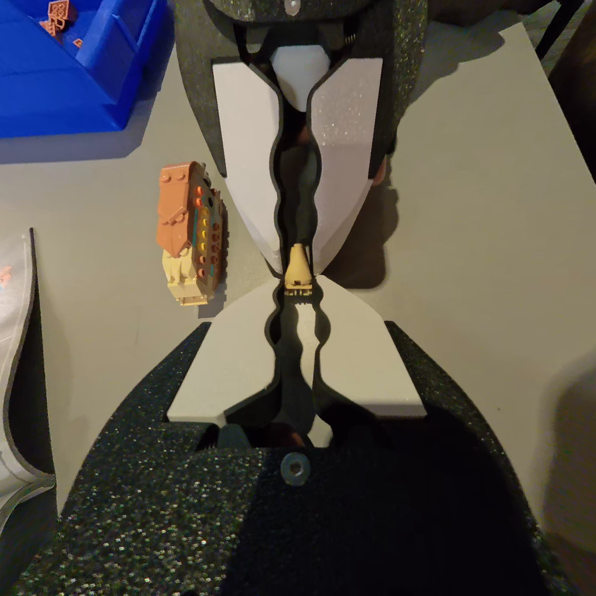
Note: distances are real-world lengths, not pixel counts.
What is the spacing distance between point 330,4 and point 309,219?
0.099 meters

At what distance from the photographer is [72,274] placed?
0.183 m

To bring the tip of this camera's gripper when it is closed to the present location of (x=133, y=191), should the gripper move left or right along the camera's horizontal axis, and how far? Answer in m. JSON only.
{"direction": "left", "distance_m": 0.131}

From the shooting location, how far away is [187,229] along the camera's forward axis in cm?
12.9

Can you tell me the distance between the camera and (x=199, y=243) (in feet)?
0.463

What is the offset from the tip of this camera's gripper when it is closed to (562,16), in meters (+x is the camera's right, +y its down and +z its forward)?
(0.569, -0.594, 0.392)

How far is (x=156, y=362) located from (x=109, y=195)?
0.147 m

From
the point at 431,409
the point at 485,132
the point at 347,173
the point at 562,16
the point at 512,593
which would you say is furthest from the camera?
the point at 562,16

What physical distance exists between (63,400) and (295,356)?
0.482ft

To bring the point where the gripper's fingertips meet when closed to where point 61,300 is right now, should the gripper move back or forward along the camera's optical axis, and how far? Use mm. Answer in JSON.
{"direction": "forward", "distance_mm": 33}

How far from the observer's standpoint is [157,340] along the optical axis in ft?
0.524

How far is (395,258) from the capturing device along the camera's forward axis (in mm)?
157

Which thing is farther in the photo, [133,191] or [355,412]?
[133,191]

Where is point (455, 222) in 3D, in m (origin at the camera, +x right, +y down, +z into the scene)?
(0.101, -0.048, 0.159)

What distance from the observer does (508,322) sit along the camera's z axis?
0.138 metres

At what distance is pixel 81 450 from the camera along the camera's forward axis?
0.473 ft

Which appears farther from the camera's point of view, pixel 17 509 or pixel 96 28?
pixel 96 28

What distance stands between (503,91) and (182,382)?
0.280 meters

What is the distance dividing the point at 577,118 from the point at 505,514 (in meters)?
0.252

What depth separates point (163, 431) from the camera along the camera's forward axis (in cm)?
6.0

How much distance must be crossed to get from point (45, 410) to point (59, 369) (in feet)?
0.079

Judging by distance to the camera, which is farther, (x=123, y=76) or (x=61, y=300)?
(x=123, y=76)

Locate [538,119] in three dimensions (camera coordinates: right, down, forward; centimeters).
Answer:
(16.8, -12.4, 17.4)

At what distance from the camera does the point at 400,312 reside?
0.481ft

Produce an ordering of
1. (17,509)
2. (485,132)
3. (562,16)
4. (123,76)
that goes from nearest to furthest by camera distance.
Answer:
1. (17,509)
2. (485,132)
3. (123,76)
4. (562,16)

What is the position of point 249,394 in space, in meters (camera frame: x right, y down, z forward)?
(-0.013, 0.026, 0.068)

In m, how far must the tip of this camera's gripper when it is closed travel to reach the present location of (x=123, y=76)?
0.223
